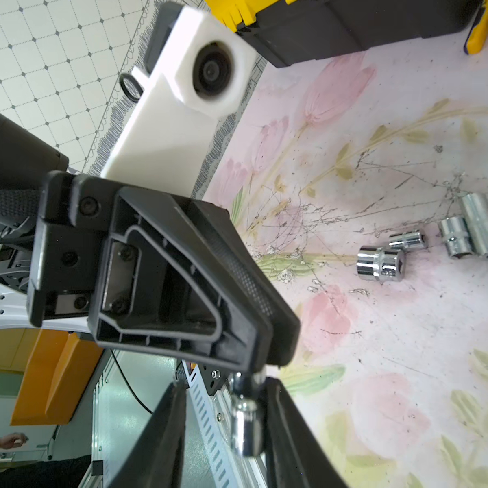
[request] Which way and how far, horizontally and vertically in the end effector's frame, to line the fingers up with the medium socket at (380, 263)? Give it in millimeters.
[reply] Move the gripper 141 millimeters right and 40 millimeters down.
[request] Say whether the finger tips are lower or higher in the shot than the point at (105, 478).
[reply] The finger tips are higher in the shot.
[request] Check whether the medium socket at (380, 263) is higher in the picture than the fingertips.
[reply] Yes.
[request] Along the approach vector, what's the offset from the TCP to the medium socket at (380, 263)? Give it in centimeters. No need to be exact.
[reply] Roughly 15 centimeters ahead of the tips.
